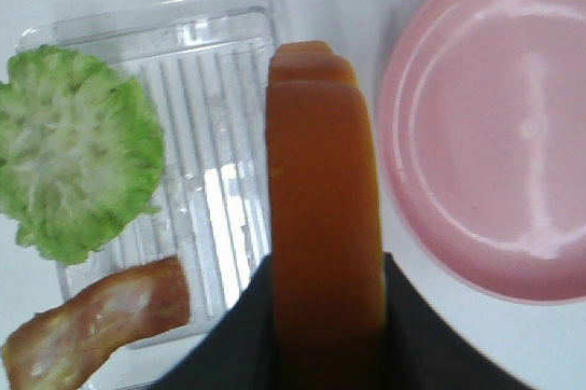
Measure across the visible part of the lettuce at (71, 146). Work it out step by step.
Real span ≈ 11.0 cm
Opposite edges: (71, 51), (71, 263)
Apparent span = 263 - 51 = 212 px
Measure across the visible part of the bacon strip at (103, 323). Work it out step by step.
Real span ≈ 10.6 cm
Opposite edges: (10, 384), (182, 273)
Apparent span = √((182 - 10)² + (384 - 273)²) = 205 px
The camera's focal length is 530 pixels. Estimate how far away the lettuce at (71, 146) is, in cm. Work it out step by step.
Distance from the camera = focal length × real span / apparent span = 530 × 11.0 / 212 = 27.5 cm
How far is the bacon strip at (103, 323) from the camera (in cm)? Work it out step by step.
Distance from the camera = focal length × real span / apparent span = 530 × 10.6 / 205 = 27.4 cm
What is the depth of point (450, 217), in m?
0.333
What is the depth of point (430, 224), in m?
0.329
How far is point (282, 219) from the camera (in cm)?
7.9
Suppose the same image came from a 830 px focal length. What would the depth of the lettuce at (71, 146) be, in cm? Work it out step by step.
Distance from the camera = focal length × real span / apparent span = 830 × 11.0 / 212 = 43.1 cm
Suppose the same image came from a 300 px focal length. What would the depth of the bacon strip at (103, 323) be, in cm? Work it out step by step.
Distance from the camera = focal length × real span / apparent span = 300 × 10.6 / 205 = 15.5 cm
